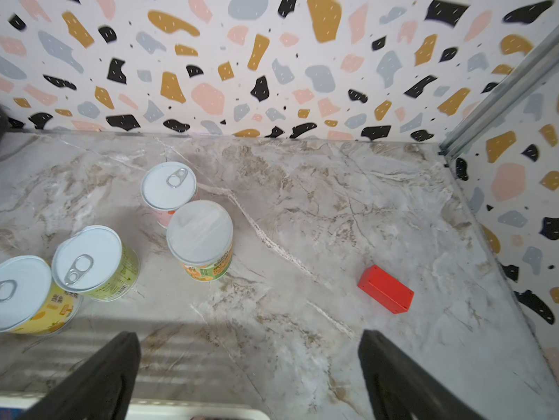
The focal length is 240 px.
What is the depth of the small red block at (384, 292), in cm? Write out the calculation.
Real size ≈ 3.7 cm
Edges: (378, 302), (395, 278)
Size in the image = √((395 - 378)² + (302 - 278)²) = 29 px
Distance = focal length · real size / size in the image = 240 · 3.7 / 29 = 30.6 cm
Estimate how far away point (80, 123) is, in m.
0.454
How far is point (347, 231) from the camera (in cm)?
37.8
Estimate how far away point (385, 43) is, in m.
0.347
